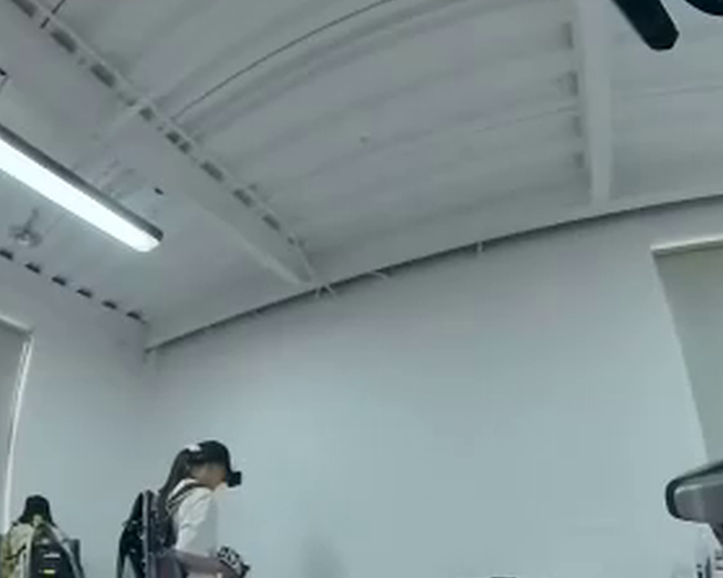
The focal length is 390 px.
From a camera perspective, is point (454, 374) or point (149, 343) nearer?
point (454, 374)

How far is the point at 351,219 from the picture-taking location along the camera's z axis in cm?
244.4

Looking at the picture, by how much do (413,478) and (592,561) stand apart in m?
0.990

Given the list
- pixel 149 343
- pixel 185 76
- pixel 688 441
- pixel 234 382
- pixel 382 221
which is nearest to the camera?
pixel 688 441

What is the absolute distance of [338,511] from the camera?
6.576 ft

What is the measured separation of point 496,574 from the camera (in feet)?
4.649

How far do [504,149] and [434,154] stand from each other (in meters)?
0.352

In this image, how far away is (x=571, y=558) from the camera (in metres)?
1.278

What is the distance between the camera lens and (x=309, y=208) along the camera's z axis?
7.825ft

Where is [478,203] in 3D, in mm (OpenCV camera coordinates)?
(653, -516, 2237)

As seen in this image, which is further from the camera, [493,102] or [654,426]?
[493,102]

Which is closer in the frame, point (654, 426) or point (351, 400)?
point (654, 426)

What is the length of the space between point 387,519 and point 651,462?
137.6 centimetres

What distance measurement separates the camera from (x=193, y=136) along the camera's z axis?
6.402ft

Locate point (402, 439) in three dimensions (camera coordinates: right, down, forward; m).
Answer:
(0.199, 0.803, 2.003)

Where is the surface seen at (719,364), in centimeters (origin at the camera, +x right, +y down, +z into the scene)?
(178.3, 30.2, 141.9)

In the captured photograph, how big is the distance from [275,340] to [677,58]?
2.843 m

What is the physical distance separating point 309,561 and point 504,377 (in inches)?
60.78

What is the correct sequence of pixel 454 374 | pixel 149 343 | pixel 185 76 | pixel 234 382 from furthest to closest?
pixel 149 343 > pixel 234 382 > pixel 454 374 > pixel 185 76

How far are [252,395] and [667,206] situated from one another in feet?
9.637

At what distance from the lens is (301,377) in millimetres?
2577

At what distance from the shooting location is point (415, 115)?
1.805 meters

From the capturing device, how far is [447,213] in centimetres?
233.5
